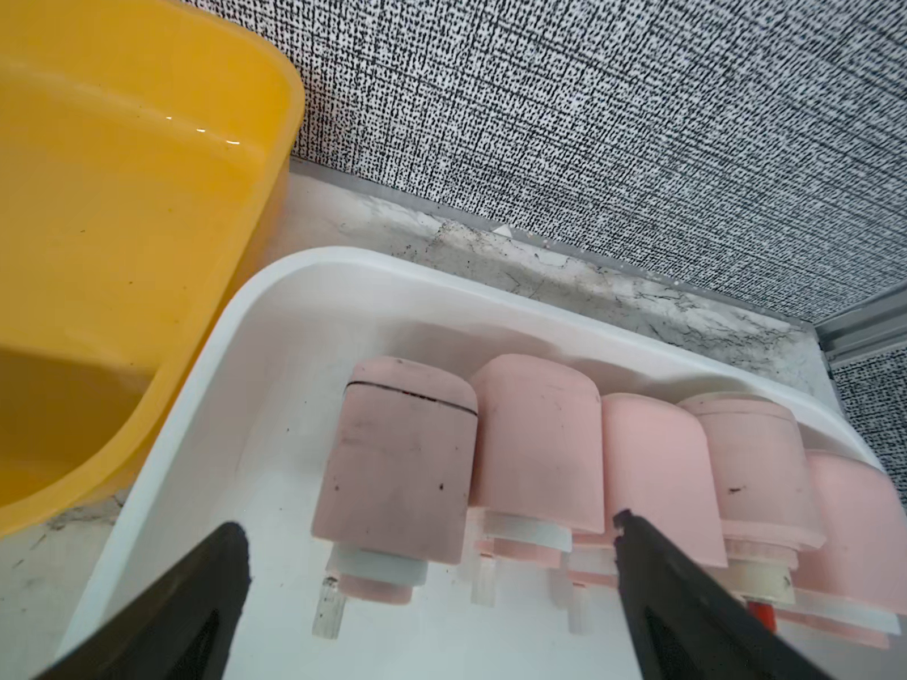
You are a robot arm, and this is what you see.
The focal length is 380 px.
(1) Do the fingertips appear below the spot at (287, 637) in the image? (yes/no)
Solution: no
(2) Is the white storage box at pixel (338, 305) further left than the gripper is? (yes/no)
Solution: yes
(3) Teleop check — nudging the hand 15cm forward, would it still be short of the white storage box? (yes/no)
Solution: no
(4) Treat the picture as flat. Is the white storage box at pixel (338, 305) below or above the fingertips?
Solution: above
